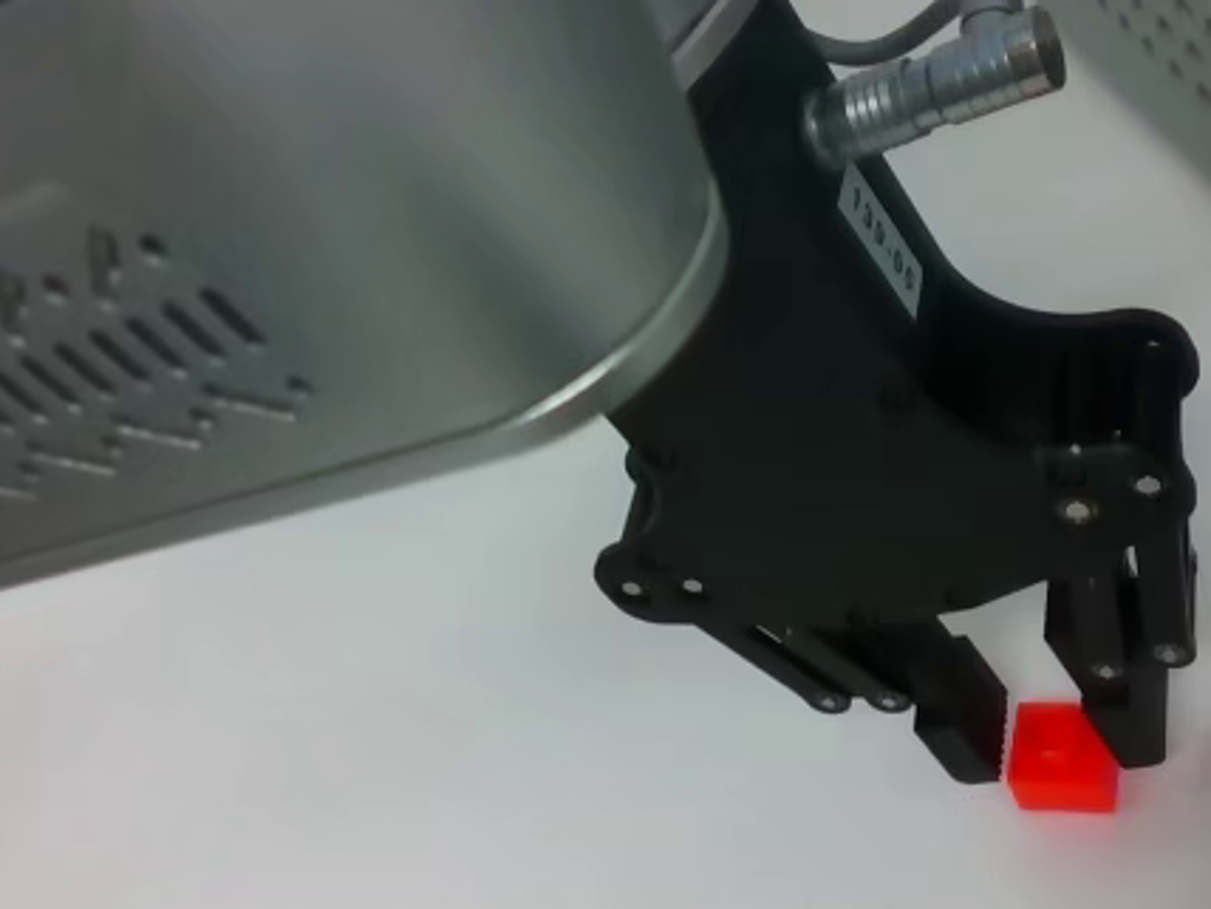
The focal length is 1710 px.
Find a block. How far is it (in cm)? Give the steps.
Position in the image: (1062, 760)
Edges: (1062, 703), (1062, 811)
Span in the image = 811 - 703 = 108 px
Actual span: about 1.7 cm
Depth = focal length * actual span / span in the image = 1710 * 1.7 / 108 = 26.9 cm
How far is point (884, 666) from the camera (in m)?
0.249
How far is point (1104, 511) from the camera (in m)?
0.200
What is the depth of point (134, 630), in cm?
41.7
